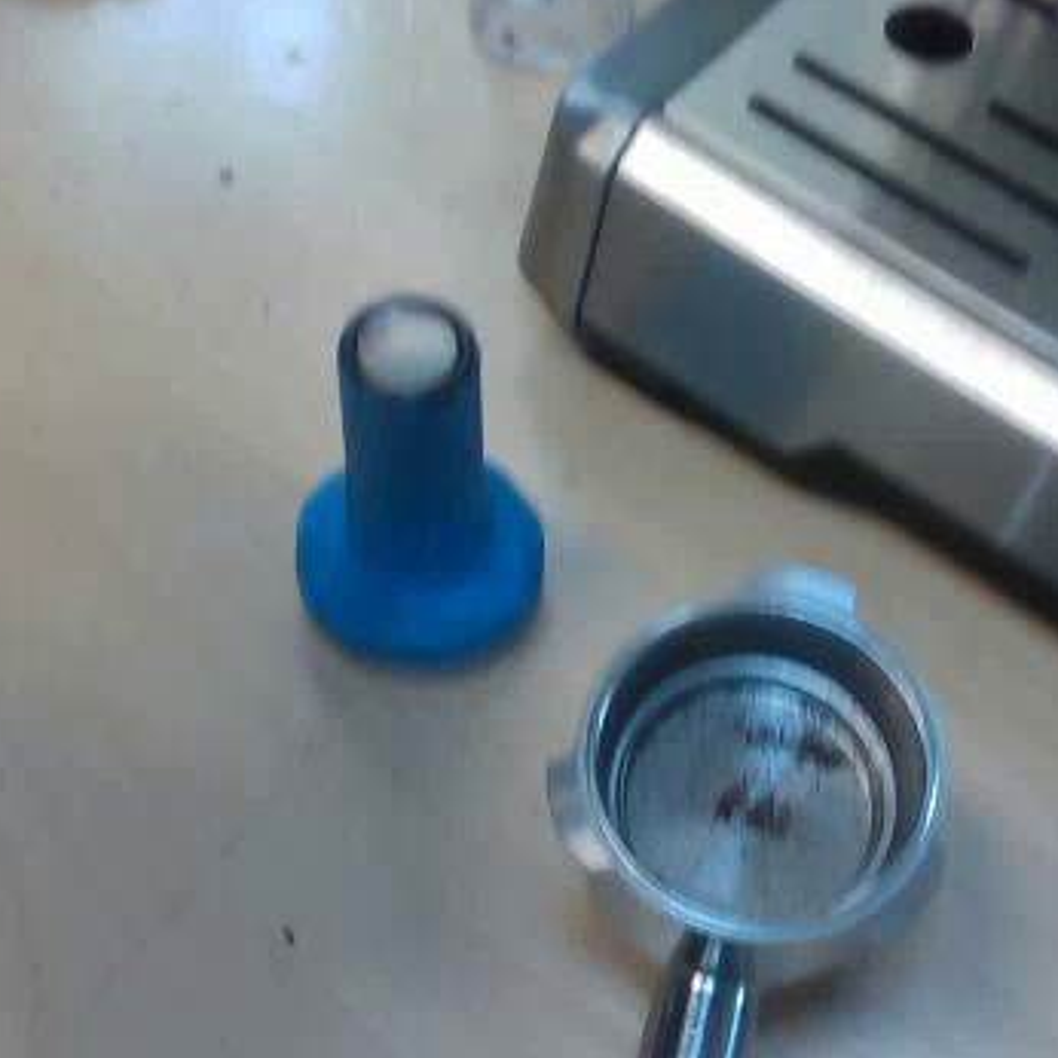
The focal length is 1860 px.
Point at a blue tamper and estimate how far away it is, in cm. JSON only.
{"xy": [420, 548], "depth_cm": 36.0}
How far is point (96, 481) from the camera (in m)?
0.399
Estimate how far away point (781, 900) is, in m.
0.310
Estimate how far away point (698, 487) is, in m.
0.405
